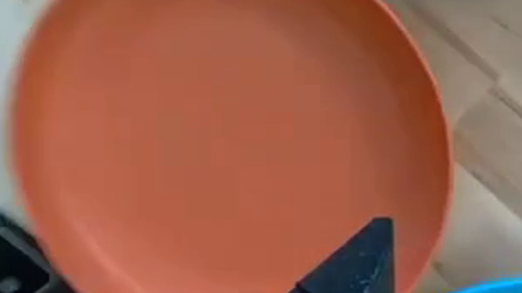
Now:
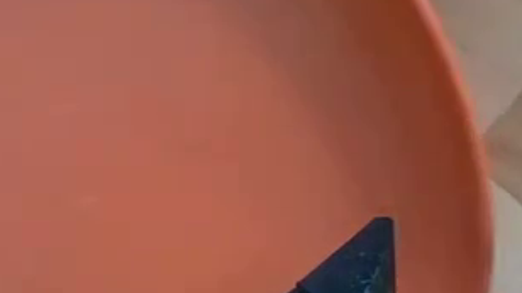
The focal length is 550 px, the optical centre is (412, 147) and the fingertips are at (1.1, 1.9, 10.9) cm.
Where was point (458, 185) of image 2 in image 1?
[436, 156]
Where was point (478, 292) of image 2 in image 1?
[440, 221]
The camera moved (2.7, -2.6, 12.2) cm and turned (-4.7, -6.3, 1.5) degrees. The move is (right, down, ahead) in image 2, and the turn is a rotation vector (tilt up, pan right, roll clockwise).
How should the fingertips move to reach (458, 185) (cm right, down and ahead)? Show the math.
Same point in image 1: (436, 156)
Lens distortion: small
Corrected for the turn = (436, 156) rotated by (4.7, 6.3, -1.5) degrees = (497, 109)
Disparity in y = 109 - 185 = -76 px
Pixels from centre = 109 - 147 = -38 px
Depth = (focal length × move down - pixels from centre × move ahead) / disparity = (550 × (-2.6) - (-38) × 12.2) / (-76) = (-1430 - (-463.6)) / (-76) = -966.4 / (-76) = 12.7 cm
Right of the camera = (x - centre x) × depth / focal length = (458 - 412) × 12.7 / 550 = 1.1 cm
Down from the camera = (y - centre y) × depth / focal length = (185 - 147) × 12.7 / 550 = 0.9 cm
From the fingertips = (right, down, depth) - fingertips = (1.1, 0.9, 12.7) - (1.1, 1.9, 10.9) = (0.0, -1.0, 1.8) cm
Between the fingers? no
